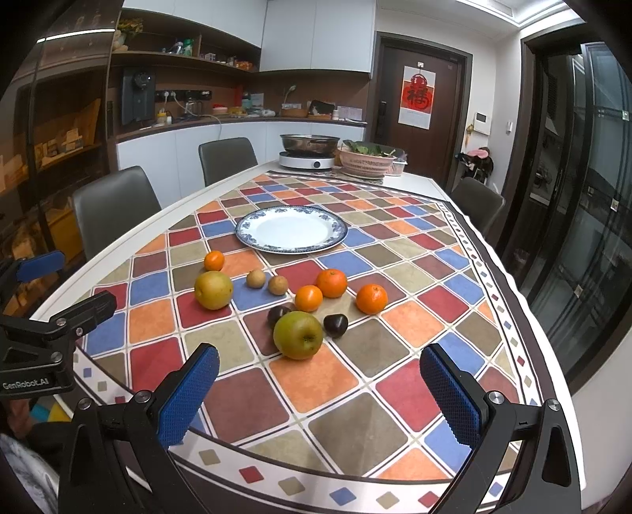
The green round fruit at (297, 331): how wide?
4.8 centimeters.
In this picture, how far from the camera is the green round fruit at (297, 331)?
22.2 centimeters.
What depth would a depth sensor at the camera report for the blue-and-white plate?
48.0 centimeters.
